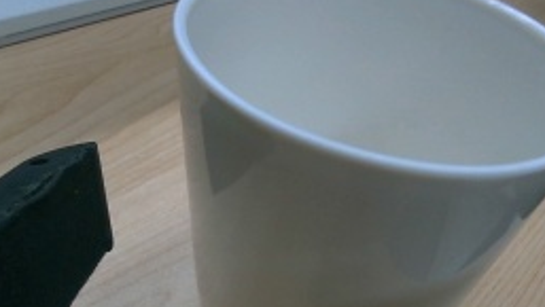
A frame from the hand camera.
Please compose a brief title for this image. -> Close View of a Pale Cup
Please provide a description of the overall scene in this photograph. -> A plain, pale cup stands upright on a light wooden surface and is viewed closely from above its rim. A dark object, probably part of the gripper, enters at the left edge. A pale object with a straight edge is partly visible in the upper left corner.
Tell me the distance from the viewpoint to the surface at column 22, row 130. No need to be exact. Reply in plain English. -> 21 cm from the camera.
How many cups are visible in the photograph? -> There is one cup visible.
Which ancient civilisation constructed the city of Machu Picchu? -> Machu Picchu was constructed by the Inca civilisation.
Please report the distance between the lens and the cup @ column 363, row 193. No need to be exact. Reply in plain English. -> I'd estimate 6 cm.
